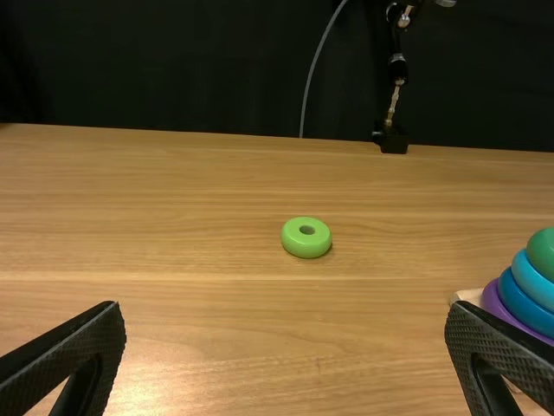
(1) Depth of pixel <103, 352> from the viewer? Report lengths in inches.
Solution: 2.8 in
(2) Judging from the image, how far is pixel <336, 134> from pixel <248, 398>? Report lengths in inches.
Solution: 22.2 in
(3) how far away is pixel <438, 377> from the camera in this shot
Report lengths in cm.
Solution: 24.5 cm
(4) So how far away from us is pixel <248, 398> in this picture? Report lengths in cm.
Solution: 22.1 cm
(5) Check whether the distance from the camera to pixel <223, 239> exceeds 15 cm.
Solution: yes
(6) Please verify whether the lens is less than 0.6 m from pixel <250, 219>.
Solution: yes
